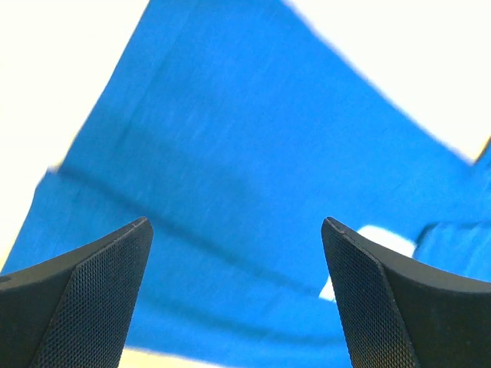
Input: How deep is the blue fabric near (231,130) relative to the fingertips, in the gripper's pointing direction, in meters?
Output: 0.112
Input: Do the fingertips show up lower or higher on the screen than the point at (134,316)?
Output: higher
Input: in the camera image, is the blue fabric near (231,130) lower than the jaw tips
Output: no
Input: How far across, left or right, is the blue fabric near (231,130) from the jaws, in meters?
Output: left 0.007
